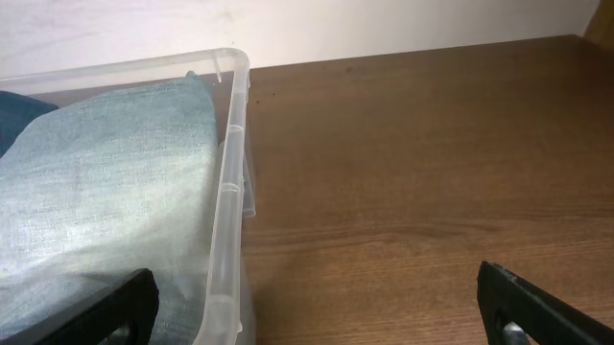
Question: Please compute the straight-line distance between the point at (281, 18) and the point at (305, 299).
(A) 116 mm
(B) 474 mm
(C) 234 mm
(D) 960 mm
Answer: (B)

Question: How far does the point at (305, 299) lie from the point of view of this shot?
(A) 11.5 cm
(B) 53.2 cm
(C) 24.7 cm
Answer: (C)

